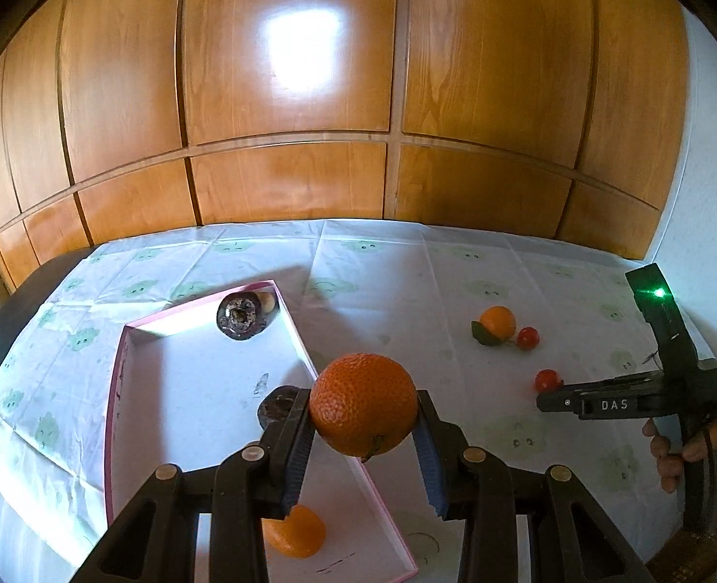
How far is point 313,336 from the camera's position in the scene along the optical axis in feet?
0.952

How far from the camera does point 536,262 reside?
0.450 m

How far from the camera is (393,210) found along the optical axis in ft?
1.758

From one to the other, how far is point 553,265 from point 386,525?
49.2 cm

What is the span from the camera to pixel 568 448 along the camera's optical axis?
0.611ft

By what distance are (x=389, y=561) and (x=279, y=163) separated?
0.553 metres

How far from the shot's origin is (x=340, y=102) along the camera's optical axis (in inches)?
16.43

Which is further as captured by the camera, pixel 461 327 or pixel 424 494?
pixel 461 327

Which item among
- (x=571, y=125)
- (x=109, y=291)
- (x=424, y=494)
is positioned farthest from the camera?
(x=571, y=125)

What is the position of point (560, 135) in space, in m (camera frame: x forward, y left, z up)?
(0.415, -0.384, 0.313)

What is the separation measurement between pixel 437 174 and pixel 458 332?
1.043 ft

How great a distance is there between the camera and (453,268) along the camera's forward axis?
41.1 cm

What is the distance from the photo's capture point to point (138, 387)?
0.220 meters

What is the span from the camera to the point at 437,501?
0.060 meters

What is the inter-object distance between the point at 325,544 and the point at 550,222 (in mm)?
661

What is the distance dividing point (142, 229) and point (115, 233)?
0.100m

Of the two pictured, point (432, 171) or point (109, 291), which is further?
point (432, 171)

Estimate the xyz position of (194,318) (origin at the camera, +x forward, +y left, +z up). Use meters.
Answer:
(0.287, 0.178, -0.026)

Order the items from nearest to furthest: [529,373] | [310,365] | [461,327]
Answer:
1. [310,365]
2. [529,373]
3. [461,327]

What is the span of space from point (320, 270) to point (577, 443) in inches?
14.11

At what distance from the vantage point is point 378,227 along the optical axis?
0.501 meters

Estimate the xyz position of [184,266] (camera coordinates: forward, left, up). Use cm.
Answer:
(39.7, 26.6, 4.4)

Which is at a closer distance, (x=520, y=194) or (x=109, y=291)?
(x=109, y=291)
